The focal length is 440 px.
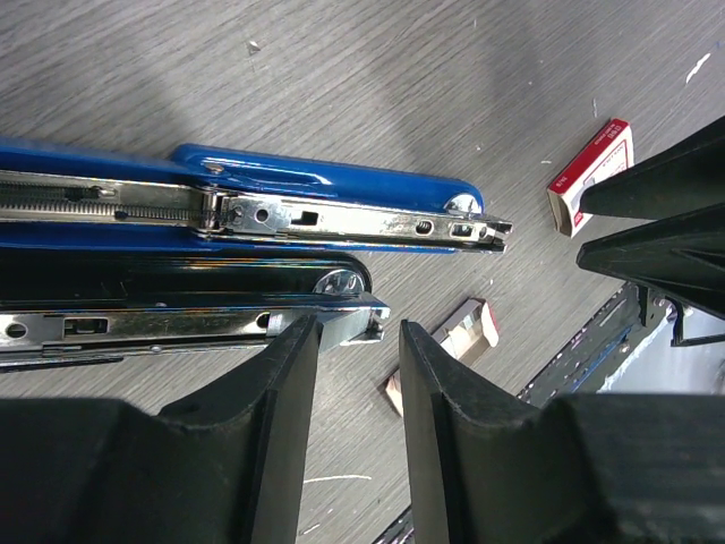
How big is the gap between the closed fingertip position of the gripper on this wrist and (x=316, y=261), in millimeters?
34

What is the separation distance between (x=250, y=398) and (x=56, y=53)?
0.358 feet

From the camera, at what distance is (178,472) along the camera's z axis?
4.7cm

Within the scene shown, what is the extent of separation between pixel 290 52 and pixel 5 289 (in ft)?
0.367

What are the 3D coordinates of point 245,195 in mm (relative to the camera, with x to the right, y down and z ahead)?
(-36, -24, 135)

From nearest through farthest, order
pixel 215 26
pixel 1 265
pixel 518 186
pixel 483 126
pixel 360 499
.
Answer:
pixel 1 265
pixel 215 26
pixel 483 126
pixel 518 186
pixel 360 499

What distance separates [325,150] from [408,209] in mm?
40

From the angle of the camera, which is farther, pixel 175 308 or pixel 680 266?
pixel 680 266

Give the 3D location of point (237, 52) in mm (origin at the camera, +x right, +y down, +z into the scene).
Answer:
(-41, -72, 143)

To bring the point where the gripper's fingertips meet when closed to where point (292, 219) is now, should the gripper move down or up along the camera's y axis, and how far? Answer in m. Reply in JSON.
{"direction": "up", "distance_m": 0.035}

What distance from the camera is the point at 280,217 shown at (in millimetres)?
144

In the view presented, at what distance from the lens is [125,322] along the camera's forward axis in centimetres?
12.6

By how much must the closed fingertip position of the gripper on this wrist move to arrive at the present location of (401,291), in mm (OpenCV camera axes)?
(22, -8, 80)

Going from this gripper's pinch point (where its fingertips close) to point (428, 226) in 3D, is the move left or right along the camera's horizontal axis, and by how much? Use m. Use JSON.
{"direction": "right", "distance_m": 0.030}

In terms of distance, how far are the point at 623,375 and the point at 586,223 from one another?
0.245m

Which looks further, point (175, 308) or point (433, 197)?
point (433, 197)

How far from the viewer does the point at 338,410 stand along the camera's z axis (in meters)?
0.236

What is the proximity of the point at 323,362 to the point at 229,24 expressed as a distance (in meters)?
0.146

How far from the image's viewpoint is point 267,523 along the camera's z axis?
0.078 m

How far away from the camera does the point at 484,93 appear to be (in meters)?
0.210

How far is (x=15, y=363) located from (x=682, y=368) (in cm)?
71.2

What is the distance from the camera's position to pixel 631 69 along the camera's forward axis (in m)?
0.272

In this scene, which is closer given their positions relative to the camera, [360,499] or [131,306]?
[131,306]

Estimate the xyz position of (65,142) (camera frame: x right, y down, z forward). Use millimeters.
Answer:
(-85, -38, 126)

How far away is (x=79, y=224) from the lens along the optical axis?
11.8cm

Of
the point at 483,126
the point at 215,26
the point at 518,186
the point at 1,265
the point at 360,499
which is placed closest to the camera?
the point at 1,265

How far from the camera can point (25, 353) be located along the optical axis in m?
0.116
